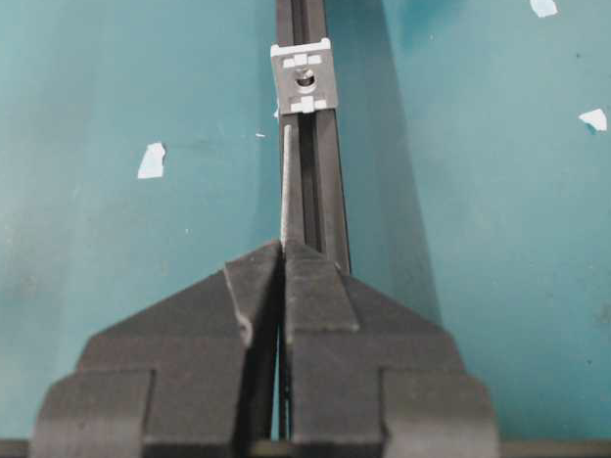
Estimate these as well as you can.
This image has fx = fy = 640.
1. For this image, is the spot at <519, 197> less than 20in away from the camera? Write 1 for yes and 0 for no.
1
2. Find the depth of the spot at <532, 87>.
roughly 10.3in
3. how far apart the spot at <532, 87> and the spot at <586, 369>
roughly 4.7in
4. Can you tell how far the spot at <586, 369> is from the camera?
roughly 7.7in
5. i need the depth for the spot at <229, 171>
roughly 10.1in
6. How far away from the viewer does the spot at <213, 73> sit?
roughly 11.4in
